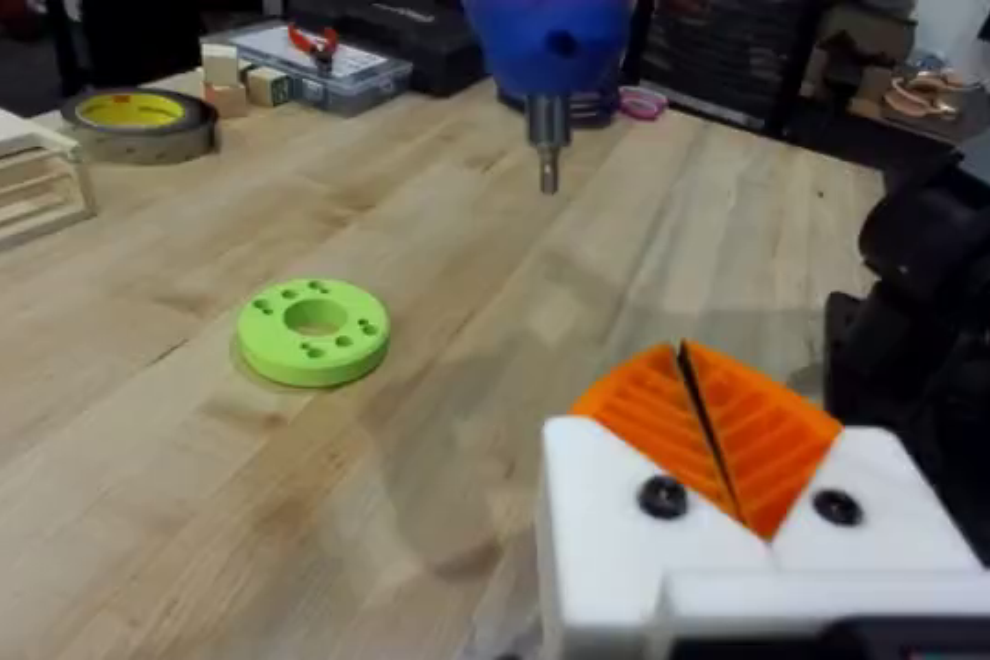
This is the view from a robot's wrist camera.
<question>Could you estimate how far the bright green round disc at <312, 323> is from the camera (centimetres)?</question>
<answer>42.3 centimetres</answer>
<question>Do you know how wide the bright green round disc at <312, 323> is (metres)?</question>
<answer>0.086 metres</answer>
